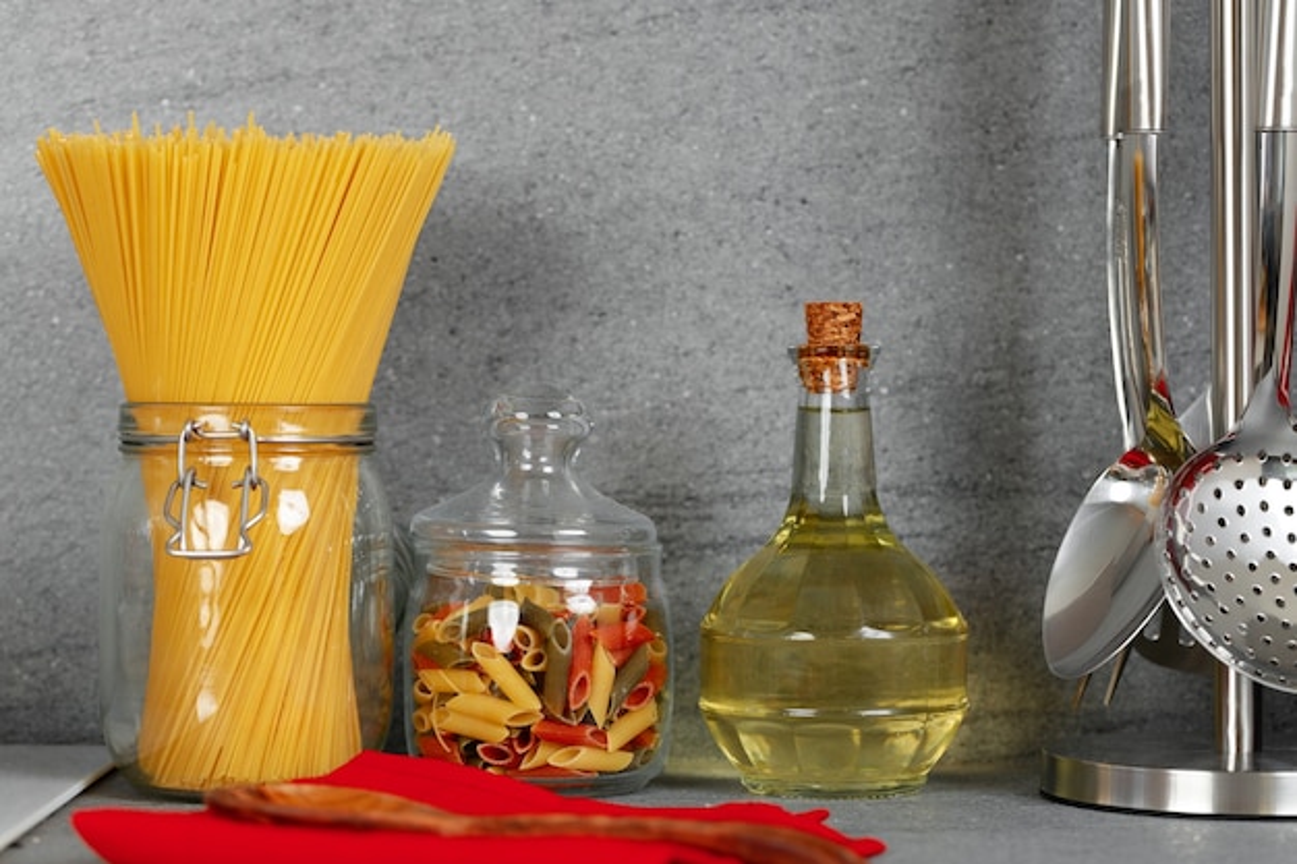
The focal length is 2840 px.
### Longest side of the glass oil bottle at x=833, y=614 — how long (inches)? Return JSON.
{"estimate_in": 7.7}

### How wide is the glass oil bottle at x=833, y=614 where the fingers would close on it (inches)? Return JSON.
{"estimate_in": 3.9}

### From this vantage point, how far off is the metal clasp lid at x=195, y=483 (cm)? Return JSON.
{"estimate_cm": 109.2}

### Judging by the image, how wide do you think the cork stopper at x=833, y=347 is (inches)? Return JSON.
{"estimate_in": 1.1}

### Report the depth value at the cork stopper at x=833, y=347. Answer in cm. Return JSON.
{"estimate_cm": 113.3}

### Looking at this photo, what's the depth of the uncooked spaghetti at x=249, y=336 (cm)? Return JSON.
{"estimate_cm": 109.4}

